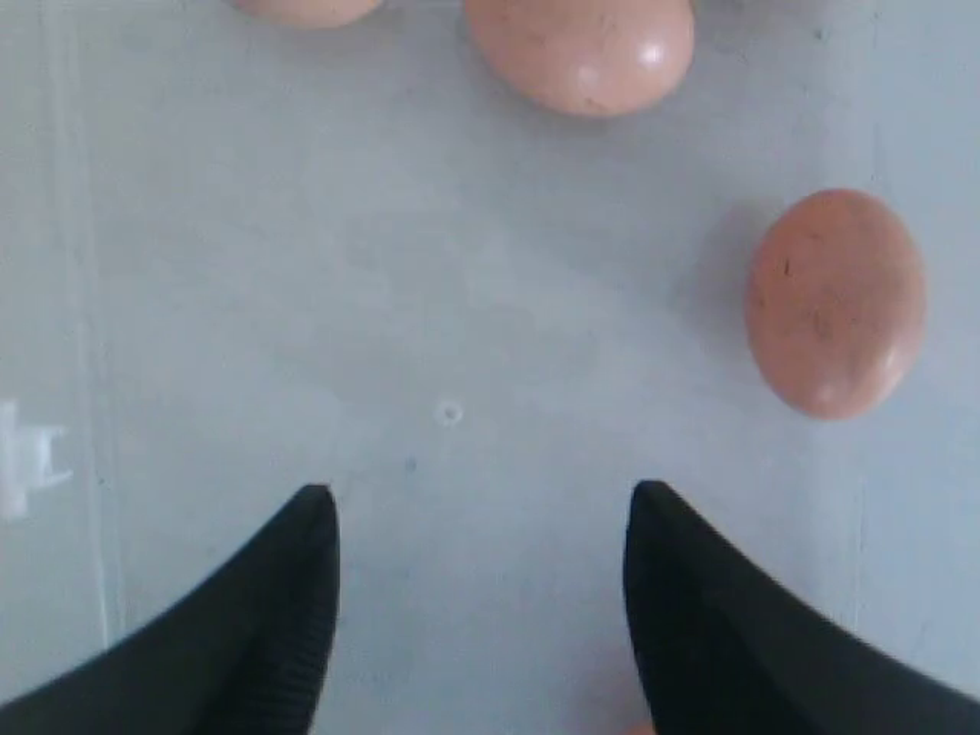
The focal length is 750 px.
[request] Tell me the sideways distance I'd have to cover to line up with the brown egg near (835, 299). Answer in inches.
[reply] About 3.4 in right.
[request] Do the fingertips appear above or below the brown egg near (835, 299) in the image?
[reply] The fingertips appear below the brown egg near (835, 299) in the image.
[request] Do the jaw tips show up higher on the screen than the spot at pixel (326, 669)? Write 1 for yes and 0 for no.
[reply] 1.
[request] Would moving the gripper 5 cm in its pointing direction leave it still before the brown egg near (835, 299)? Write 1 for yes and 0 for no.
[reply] 1
